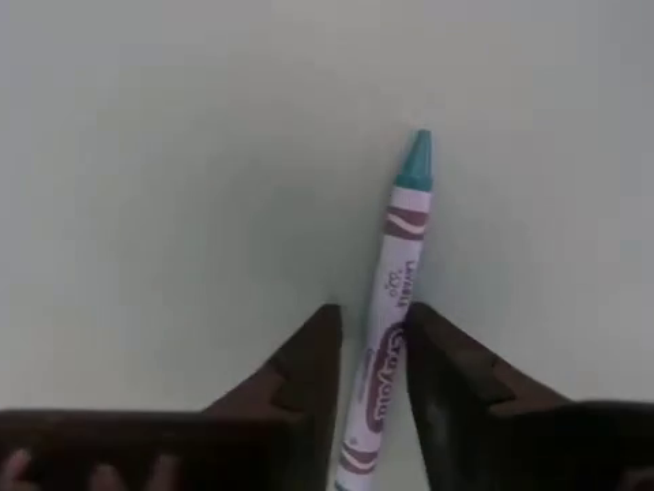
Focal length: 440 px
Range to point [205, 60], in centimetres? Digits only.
9.3
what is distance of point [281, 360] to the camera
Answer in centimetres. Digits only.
7.3
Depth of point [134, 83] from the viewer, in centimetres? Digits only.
9.3
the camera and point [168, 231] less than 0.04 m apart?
no
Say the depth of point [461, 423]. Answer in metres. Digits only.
0.075
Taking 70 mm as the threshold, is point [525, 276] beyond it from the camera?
yes
